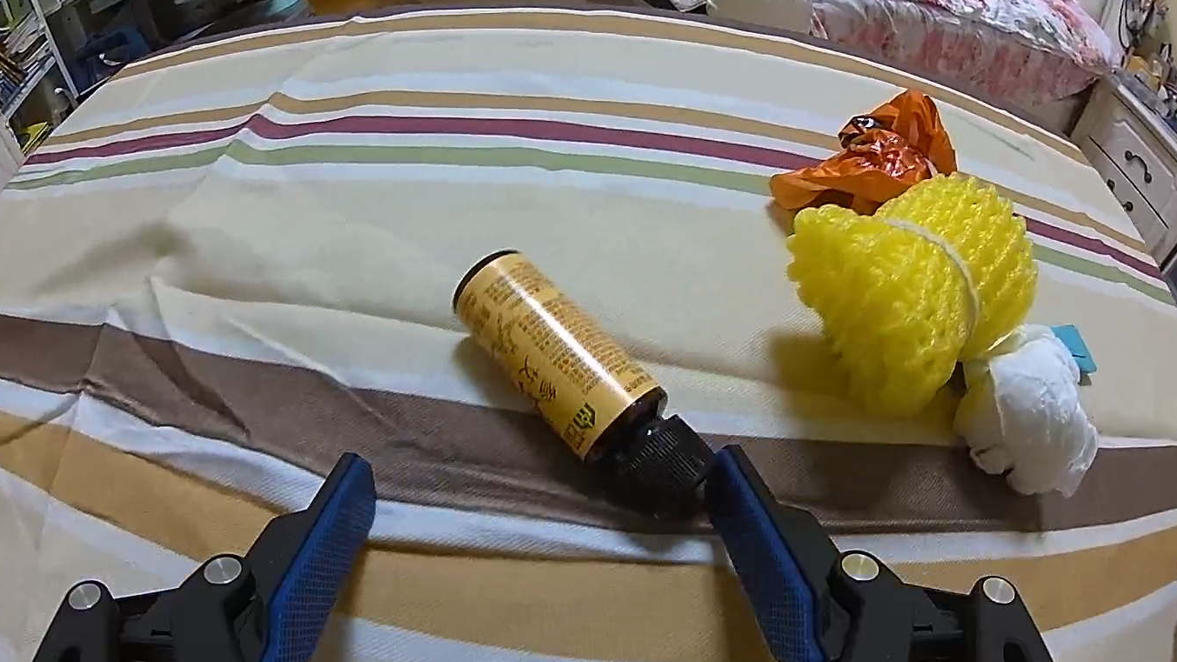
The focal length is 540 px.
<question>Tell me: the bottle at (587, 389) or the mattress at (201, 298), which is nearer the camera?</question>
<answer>the bottle</answer>
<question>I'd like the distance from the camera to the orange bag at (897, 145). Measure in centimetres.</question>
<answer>14.3 centimetres</answer>
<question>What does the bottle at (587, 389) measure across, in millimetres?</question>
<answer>23 millimetres</answer>
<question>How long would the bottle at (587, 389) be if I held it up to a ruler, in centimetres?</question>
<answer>7.7 centimetres</answer>
